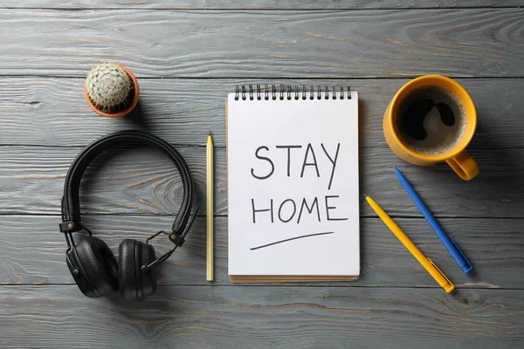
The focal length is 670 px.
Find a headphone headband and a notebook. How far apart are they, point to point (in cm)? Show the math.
Headphone headband: at (107, 144), depth ~ 74.8 cm
Notebook: at (293, 184), depth ~ 76.8 cm
Gap across the image ~ 21.1 cm
Depth gap = 76.8 - 74.8 = 2.0 cm
Total distance = sqrt(gap across the image**2 + depth gap**2) = sqrt(21.1**2 + 2.0**2) = 21.2 cm
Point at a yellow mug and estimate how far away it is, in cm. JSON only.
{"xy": [452, 154], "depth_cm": 70.2}
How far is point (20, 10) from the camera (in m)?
0.78
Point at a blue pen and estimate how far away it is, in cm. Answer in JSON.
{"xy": [436, 225], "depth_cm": 76.1}
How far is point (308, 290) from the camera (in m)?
0.77
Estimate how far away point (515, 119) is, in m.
0.77
